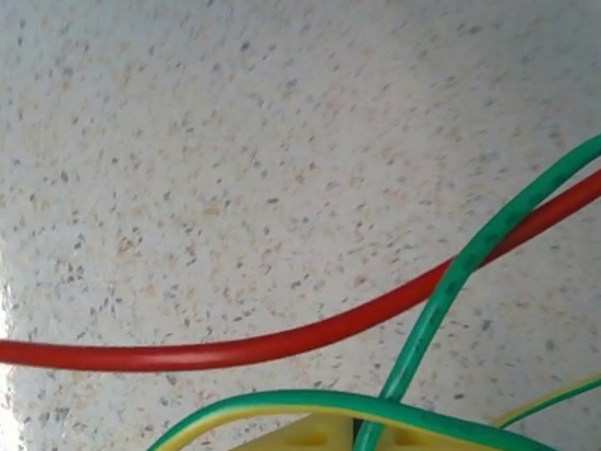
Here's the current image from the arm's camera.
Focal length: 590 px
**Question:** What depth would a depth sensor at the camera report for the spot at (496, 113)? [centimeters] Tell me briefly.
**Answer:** Depth: 25.2 centimetres.

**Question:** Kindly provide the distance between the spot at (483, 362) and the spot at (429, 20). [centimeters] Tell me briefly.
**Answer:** About 15.4 centimetres, straight-line.

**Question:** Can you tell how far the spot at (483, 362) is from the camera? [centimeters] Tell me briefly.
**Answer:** Depth: 21.9 centimetres.

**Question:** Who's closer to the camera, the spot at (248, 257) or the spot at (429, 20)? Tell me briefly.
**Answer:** The spot at (248, 257) is closer to the camera.

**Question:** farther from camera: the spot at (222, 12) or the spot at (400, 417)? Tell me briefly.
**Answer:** The spot at (222, 12), I'd say.

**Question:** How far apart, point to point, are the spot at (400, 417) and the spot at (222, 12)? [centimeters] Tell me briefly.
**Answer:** About 22.5 centimetres.

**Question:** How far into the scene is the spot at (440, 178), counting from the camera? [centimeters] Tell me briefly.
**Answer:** I'd estimate 24.2 centimetres.

